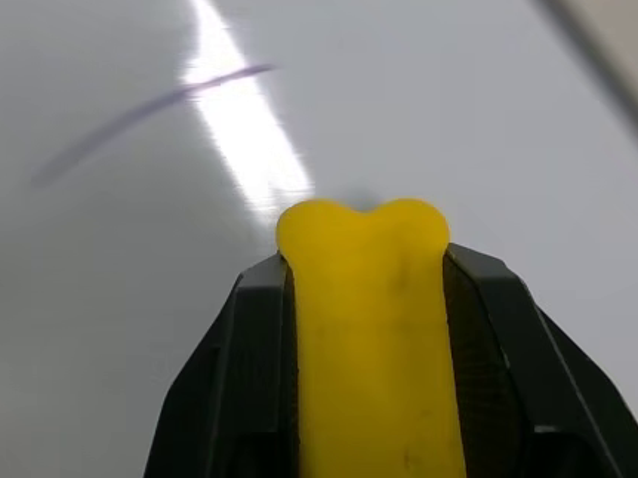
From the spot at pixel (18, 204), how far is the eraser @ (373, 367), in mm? 81
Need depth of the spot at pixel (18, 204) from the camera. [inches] 4.7
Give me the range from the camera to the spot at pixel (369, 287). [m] 0.091
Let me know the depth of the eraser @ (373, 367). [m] 0.086
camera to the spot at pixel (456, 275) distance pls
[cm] 8.7
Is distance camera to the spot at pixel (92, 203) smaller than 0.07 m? No.
